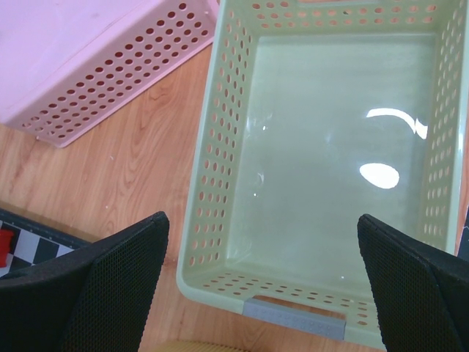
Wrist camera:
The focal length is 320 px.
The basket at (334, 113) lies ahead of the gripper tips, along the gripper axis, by 7.3 inches.
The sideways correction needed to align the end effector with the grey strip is 1.4 inches right.
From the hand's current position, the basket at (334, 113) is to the right.
